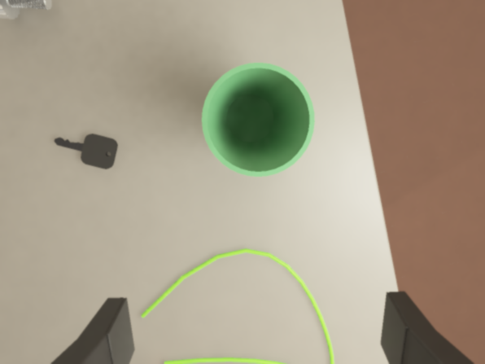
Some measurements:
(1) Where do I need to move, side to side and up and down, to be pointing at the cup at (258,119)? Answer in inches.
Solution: Right by 0.1in and up by 1.0in
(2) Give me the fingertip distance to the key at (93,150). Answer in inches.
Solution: Roughly 9.6in
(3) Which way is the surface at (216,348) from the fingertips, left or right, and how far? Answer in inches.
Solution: Left by 1.5in
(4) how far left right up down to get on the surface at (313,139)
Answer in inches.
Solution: Right by 2.1in and up by 0.2in
